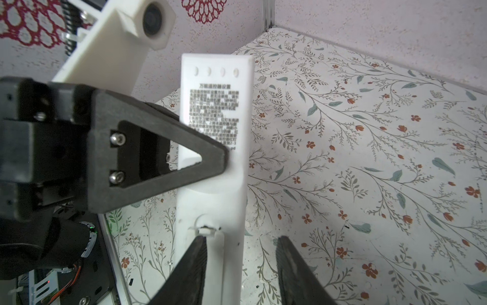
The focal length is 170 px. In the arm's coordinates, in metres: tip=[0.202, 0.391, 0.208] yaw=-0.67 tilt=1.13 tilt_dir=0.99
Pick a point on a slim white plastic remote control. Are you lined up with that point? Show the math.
Slim white plastic remote control: pixel (217, 77)
Where the gripper would land if lowered straight down: (246, 252)
Gap right in the image ≈ -0.006 m
Gap up in the image ≈ 0.081 m
Image right, in the arm's axes = (cos(yaw), sin(yaw)) = (cos(-0.67), sin(-0.67)) = (0.784, -0.621)
Image up, in the arm's axes = (-sin(yaw), cos(yaw)) = (0.621, 0.784)
Move = gap right · image right + gap up · image up = -0.006 · (0.784, -0.621) + 0.081 · (0.621, 0.784) = (0.046, 0.067) m
New position = tip + move = (0.202, 0.391) + (0.046, 0.067) = (0.248, 0.458) m
Length of the move = √(0.046² + 0.067²) = 0.081 m
Lined up (within 0.02 m)? 0.081 ≥ 0.02, so no
